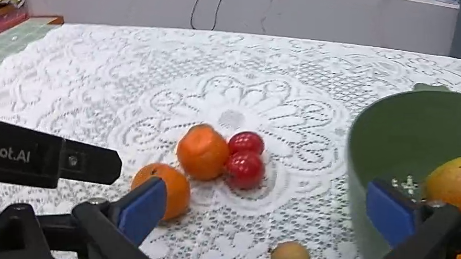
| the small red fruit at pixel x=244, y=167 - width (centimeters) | 3.0 |
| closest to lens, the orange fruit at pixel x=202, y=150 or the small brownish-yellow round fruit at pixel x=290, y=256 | small brownish-yellow round fruit |
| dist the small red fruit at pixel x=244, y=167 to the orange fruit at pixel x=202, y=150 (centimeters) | 3.6 |
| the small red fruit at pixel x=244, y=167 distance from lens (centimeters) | 27.8 |
